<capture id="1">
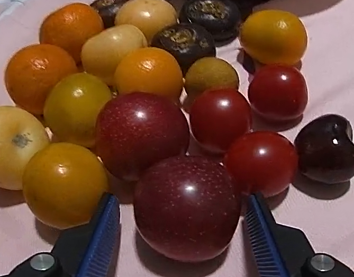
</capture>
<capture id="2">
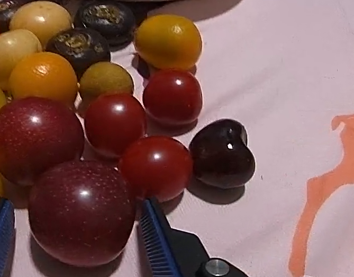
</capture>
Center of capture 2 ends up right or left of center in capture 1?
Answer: right
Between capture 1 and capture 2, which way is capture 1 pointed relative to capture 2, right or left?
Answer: left
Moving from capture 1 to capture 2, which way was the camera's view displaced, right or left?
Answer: right
